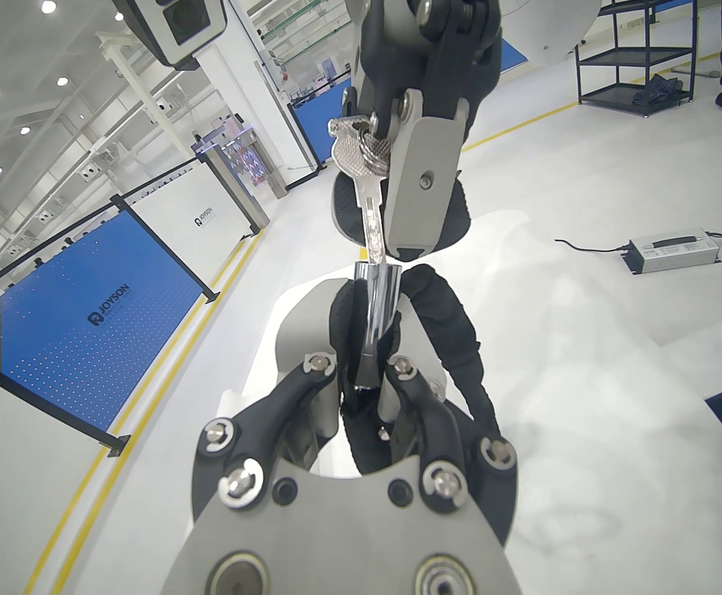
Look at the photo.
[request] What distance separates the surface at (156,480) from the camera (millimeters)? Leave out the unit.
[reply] 1302
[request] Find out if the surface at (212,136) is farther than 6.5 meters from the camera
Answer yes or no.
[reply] No.
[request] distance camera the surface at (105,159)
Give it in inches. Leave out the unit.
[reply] 177
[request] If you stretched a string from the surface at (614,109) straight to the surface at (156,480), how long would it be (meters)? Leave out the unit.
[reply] 3.90
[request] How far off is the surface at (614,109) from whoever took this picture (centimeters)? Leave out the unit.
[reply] 185
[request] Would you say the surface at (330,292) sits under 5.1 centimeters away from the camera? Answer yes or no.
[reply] No.
